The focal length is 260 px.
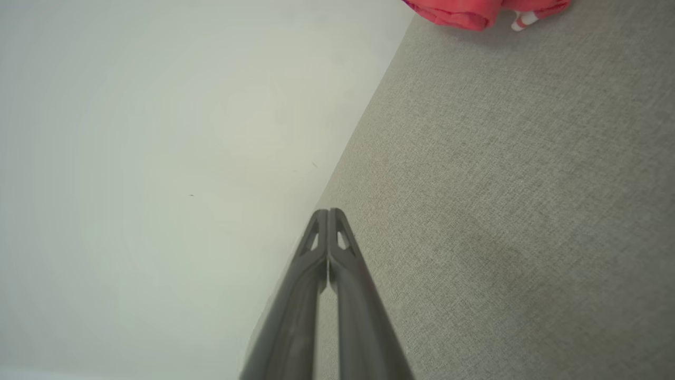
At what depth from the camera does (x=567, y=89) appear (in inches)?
5.78

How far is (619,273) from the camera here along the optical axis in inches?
4.18

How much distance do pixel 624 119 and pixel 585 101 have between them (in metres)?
0.024

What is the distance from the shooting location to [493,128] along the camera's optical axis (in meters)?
0.184

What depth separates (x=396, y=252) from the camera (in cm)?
23.3

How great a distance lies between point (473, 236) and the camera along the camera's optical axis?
0.172 metres

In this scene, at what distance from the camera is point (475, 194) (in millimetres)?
180

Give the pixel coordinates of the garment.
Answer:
(469, 10)

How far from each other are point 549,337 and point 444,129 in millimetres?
168

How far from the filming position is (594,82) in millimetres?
134

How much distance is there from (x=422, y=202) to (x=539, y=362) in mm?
132

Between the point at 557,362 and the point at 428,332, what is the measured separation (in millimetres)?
76

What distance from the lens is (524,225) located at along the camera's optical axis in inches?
5.75

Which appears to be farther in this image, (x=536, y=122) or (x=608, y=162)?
(x=536, y=122)

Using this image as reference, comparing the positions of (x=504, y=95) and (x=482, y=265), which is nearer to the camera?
(x=482, y=265)

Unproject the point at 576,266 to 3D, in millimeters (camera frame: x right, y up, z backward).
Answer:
(115, -27, -120)

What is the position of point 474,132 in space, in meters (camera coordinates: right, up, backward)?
(0.106, 0.059, -0.198)

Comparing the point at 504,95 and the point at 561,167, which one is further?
the point at 504,95
